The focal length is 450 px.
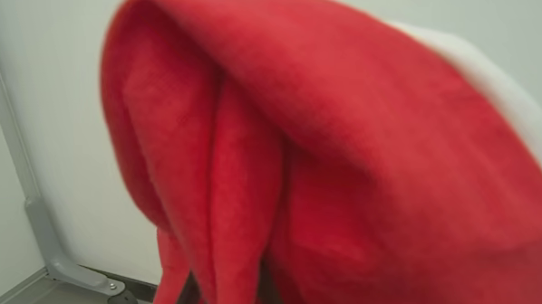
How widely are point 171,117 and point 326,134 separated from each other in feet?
0.09

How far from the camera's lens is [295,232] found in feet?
0.29

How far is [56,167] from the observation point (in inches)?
35.24

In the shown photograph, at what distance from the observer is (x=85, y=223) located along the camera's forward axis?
918mm

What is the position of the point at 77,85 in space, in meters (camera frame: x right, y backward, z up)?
(-0.333, -0.797, 0.113)

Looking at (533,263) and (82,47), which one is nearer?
(533,263)

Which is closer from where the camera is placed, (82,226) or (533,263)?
(533,263)

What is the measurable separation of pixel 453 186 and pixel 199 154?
1.84 inches

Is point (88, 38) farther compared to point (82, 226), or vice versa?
point (82, 226)

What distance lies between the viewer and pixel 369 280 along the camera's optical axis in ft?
0.28

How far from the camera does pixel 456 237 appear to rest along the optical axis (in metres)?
0.08

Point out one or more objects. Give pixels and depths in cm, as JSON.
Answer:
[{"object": "red cloth", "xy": [355, 253], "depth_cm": 8.6}]

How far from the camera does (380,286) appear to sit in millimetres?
86

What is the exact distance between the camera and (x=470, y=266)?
0.276 feet

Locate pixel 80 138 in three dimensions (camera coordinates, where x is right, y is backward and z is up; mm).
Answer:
(-354, -840, 25)

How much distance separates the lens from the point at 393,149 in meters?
0.08

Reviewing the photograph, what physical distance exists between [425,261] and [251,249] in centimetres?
3.3
